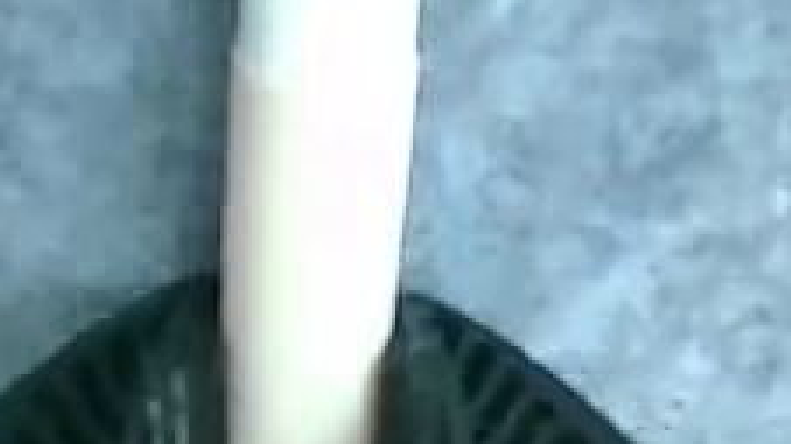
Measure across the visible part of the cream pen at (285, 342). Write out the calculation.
Actual size ≈ 1.2 cm
Edges: (227, 339), (387, 349)
Apparent size = sqrt((387 - 227)^2 + (349 - 339)^2) = 160 px
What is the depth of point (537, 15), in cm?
10.7
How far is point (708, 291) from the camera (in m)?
0.117
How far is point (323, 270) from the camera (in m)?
0.110
